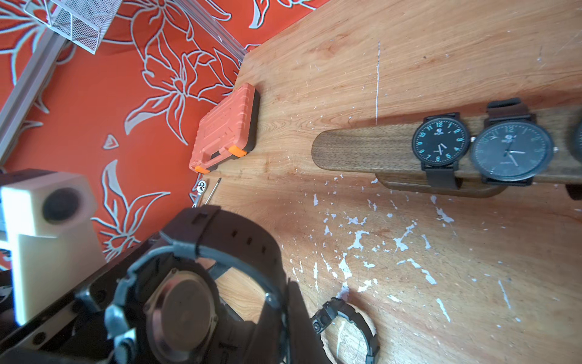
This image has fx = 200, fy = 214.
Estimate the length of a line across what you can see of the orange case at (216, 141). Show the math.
Actual size ≈ 28.1 cm
Edges: (189, 165), (258, 107)
Apparent size = sqrt((258 - 189)^2 + (165 - 107)^2) = 90 px
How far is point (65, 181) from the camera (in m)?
0.120
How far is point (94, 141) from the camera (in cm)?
53.5
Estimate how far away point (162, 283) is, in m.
0.104
